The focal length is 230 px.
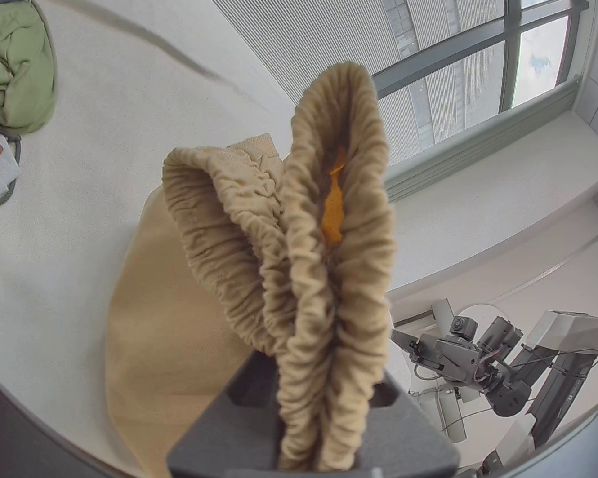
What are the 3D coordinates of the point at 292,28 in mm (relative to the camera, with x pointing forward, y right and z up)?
(853, -39, 1017)

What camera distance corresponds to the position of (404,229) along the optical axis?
2011 millimetres

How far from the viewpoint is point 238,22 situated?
773 millimetres

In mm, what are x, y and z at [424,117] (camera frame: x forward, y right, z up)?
(1389, 907, 845)

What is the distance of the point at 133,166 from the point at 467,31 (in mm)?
1850

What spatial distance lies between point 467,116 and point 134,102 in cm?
216.1

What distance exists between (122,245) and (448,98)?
1.940 metres

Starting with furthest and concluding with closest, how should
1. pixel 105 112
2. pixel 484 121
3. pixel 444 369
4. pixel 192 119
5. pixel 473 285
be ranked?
pixel 473 285, pixel 484 121, pixel 192 119, pixel 444 369, pixel 105 112

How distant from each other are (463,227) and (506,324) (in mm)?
1856

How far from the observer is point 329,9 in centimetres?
78.0

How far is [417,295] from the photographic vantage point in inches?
92.46

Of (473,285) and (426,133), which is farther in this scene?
(473,285)

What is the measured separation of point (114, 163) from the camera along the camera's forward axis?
19.6cm

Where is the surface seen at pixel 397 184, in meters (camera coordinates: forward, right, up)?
(1.873, 0.852, 0.456)

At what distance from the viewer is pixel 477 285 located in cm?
208.0

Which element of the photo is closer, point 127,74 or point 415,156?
point 127,74

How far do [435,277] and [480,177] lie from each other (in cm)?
106.3

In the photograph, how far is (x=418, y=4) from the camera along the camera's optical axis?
71.0 centimetres

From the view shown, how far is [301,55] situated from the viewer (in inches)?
39.09

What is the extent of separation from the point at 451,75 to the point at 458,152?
0.712 meters

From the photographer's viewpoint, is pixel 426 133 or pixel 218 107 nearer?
pixel 218 107

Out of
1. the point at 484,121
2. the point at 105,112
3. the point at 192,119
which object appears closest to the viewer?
the point at 105,112

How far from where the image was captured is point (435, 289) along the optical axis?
7.482 ft
